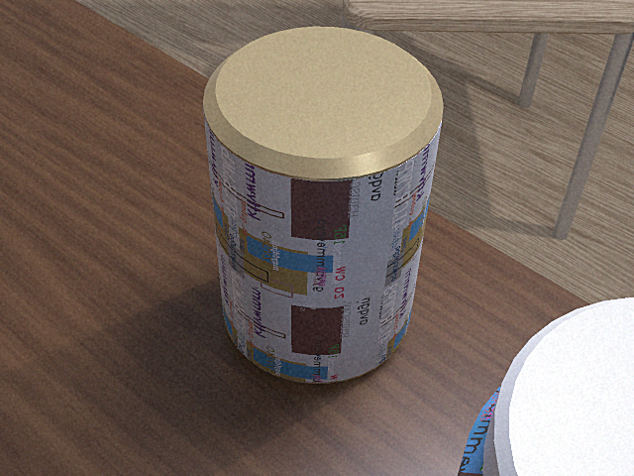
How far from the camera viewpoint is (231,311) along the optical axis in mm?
310

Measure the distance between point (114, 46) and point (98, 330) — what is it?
194 mm

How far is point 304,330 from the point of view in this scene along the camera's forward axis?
0.290 meters

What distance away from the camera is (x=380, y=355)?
31.4cm

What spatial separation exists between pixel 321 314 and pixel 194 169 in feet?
0.461

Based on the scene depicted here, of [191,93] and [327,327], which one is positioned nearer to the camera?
[327,327]

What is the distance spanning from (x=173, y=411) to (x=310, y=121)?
12.4cm

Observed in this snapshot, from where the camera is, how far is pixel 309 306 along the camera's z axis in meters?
0.280

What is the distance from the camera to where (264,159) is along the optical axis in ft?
0.792

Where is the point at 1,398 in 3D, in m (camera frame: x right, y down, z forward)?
(-0.115, 0.058, 0.311)

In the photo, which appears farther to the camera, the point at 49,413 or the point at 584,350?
the point at 49,413

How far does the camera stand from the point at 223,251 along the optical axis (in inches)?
11.41

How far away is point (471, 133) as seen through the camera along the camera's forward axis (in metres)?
1.738

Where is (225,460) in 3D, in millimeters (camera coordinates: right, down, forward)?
(-32, 77, 295)

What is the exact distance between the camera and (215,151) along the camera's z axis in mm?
256

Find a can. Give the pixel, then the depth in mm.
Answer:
(320, 196), 244 mm

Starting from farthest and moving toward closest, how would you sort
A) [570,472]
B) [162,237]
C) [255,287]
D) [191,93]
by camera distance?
[191,93] → [162,237] → [255,287] → [570,472]

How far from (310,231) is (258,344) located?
69 mm
